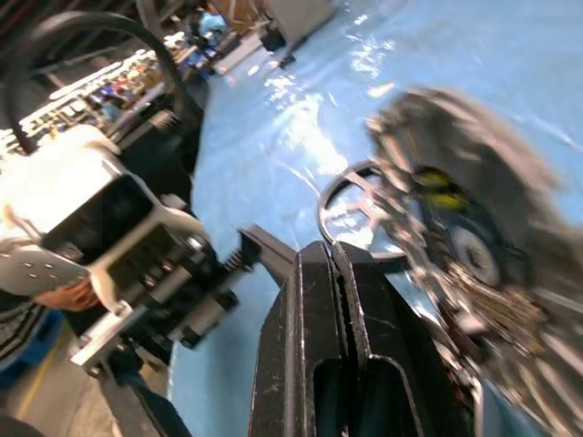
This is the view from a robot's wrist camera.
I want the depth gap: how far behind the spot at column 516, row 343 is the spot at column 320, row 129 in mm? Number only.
308
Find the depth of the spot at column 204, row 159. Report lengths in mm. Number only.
553
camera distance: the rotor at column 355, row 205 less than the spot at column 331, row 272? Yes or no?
no
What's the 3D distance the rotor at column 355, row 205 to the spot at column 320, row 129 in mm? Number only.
158
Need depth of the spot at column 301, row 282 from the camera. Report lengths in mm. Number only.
71
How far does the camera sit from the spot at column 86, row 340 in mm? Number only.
144
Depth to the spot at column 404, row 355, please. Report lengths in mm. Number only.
57
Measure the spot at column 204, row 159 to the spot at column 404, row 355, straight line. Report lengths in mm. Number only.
530
